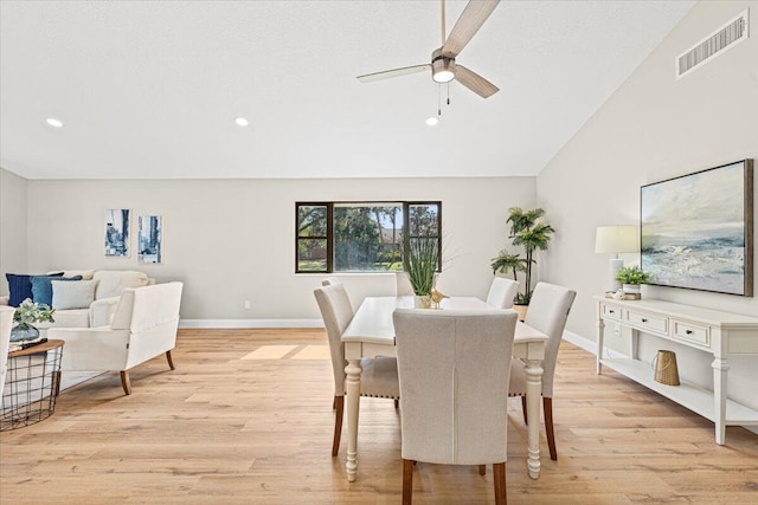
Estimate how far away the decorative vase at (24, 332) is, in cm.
258.6
